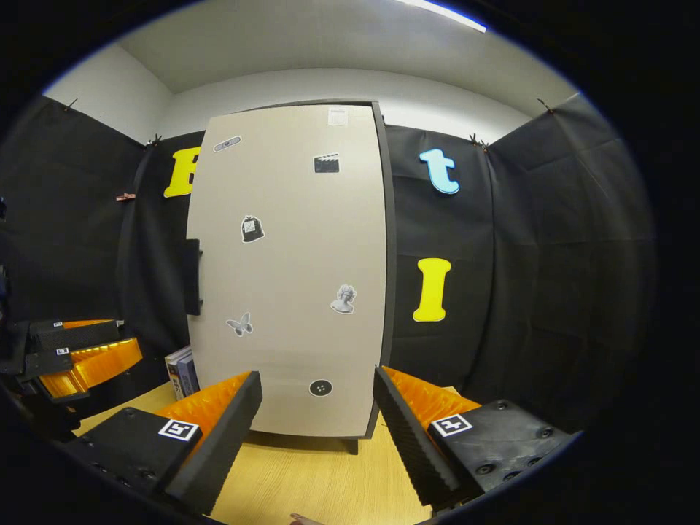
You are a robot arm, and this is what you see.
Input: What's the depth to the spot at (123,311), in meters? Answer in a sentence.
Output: From the viewpoint of this photo, the spot at (123,311) is 0.648m away.
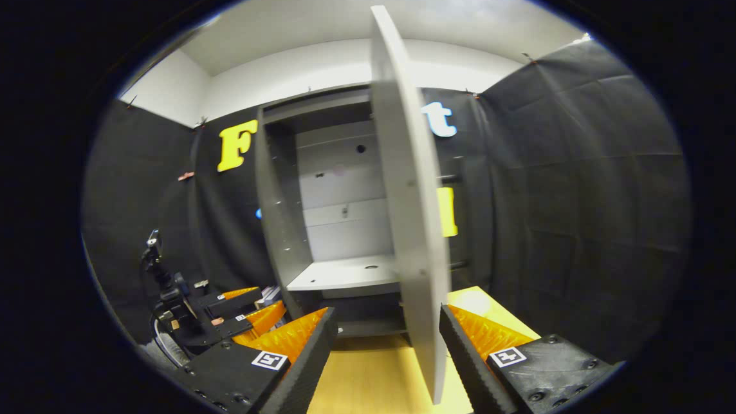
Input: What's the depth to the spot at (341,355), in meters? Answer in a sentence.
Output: From the viewpoint of this photo, the spot at (341,355) is 0.507m away.
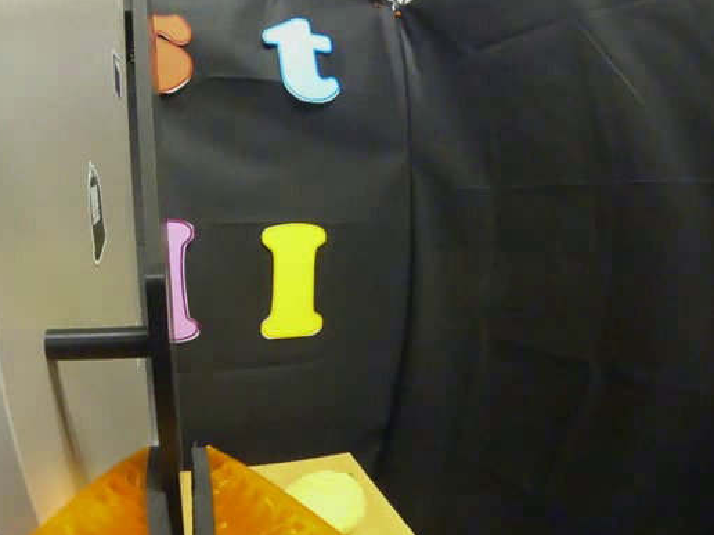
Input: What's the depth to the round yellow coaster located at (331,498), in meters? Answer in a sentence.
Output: From the viewpoint of this photo, the round yellow coaster located at (331,498) is 0.571m away.
